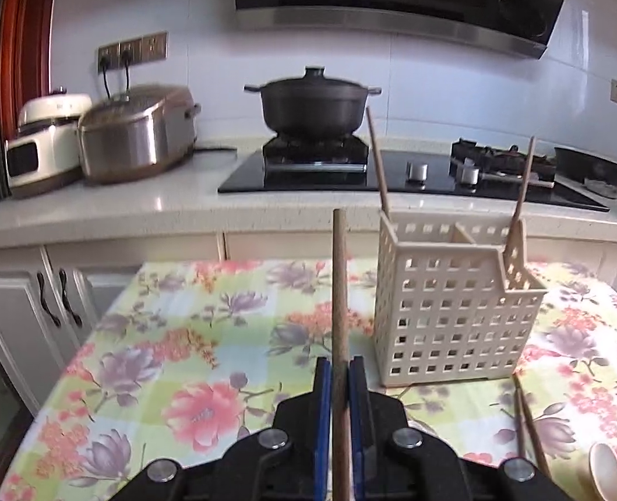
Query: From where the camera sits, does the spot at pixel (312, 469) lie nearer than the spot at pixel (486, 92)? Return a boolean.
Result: true
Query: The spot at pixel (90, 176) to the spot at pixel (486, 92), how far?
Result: 45.0 inches
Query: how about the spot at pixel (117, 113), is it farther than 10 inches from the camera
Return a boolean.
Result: true
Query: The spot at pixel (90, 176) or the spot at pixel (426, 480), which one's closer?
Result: the spot at pixel (426, 480)
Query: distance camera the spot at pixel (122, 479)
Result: 8.6 inches
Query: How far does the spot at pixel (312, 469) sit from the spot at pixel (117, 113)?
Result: 31.6 inches
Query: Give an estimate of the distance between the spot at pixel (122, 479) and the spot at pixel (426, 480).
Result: 10.7 inches
